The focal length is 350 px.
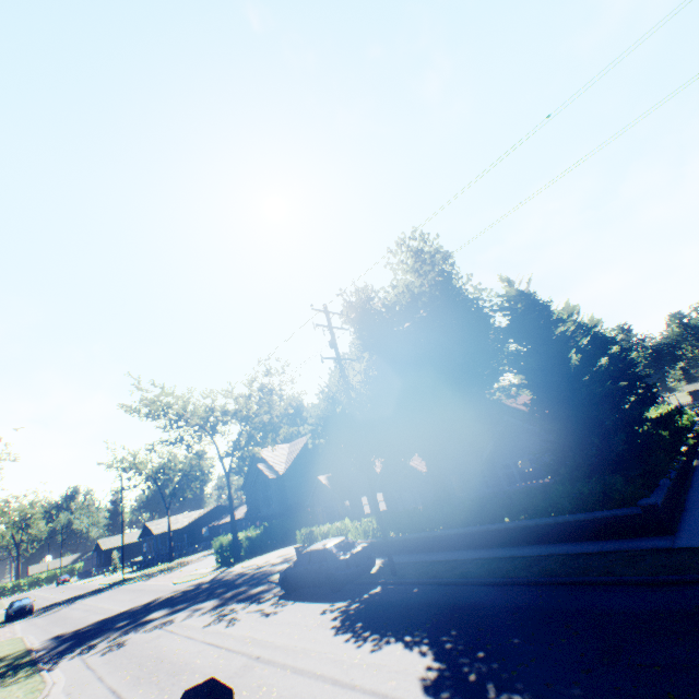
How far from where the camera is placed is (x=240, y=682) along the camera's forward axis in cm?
833

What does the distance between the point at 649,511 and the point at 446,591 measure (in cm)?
647

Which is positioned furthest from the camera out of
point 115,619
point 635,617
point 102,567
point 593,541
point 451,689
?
point 102,567

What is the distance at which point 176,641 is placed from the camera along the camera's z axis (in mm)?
12812

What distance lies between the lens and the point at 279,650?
958cm

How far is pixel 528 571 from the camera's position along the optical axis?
1005cm

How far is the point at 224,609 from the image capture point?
15562mm

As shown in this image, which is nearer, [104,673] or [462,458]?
[104,673]

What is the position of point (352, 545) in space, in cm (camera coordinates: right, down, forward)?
(11, 821, 1463)

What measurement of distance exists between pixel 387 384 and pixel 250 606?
36.6ft

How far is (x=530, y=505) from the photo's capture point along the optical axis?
13.1m

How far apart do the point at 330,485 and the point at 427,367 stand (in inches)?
890

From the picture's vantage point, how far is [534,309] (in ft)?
50.4

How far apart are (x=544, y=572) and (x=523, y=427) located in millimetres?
13051

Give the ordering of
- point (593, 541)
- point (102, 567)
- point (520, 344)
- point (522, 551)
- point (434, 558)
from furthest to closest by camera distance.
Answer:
1. point (102, 567)
2. point (520, 344)
3. point (434, 558)
4. point (522, 551)
5. point (593, 541)

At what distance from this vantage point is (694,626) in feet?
19.4

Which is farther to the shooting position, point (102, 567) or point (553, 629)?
point (102, 567)

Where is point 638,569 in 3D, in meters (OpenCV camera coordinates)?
(6.87, 5.23, 8.31)

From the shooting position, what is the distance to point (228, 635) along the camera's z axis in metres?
12.0

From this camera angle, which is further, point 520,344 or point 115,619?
point 115,619

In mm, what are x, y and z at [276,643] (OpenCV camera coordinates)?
(-2094, 8488, 10078)

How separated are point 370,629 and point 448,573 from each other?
3719 millimetres

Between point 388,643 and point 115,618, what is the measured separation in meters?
20.9
